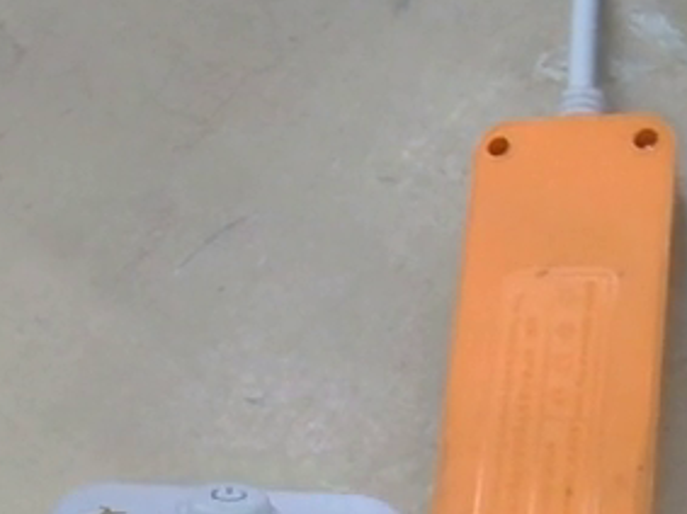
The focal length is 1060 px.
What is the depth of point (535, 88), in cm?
30.8
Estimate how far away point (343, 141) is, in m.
0.331
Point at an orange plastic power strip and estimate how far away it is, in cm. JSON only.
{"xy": [544, 478], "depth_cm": 24.2}
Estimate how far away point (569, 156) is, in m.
0.264
